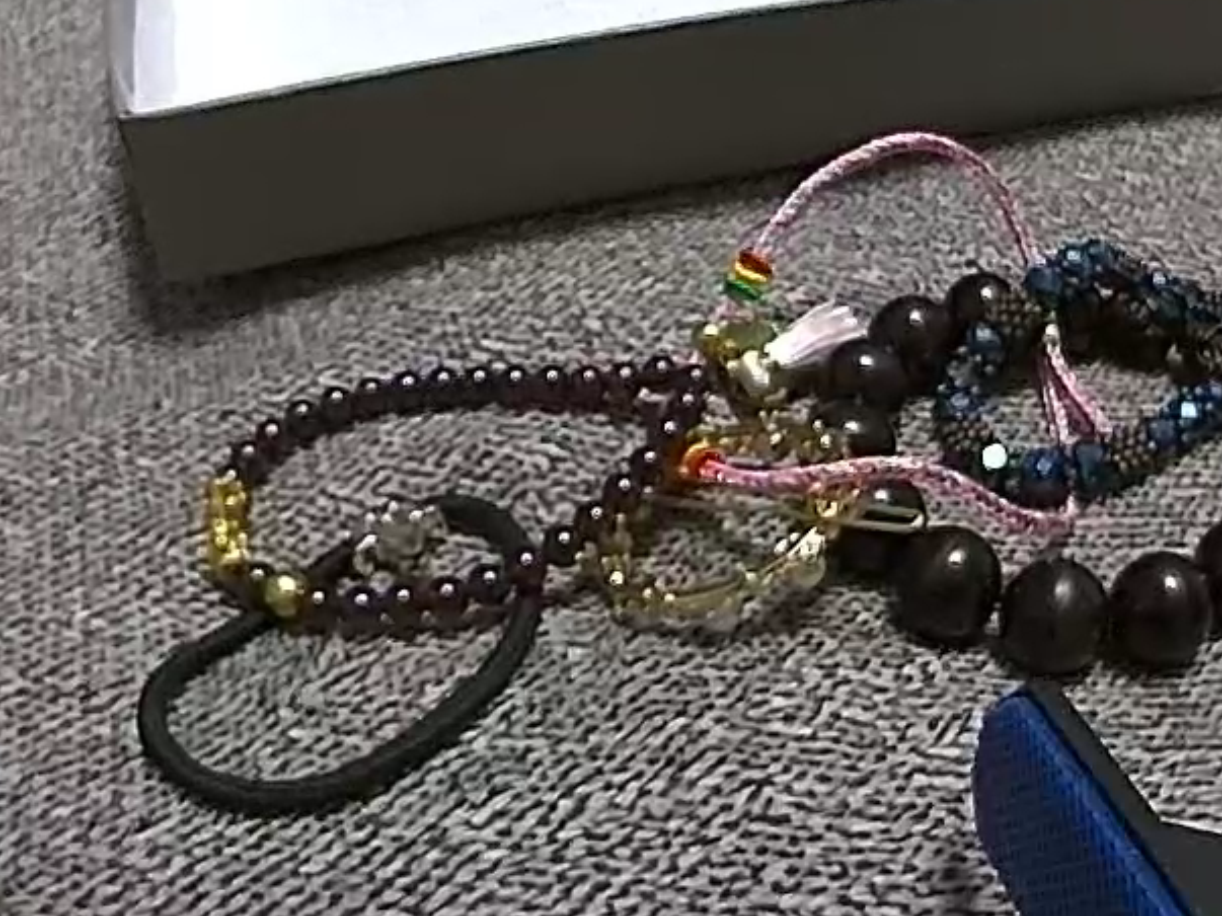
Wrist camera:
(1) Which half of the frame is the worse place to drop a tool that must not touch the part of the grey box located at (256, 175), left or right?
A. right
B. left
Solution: B
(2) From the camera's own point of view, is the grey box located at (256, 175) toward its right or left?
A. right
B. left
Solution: B
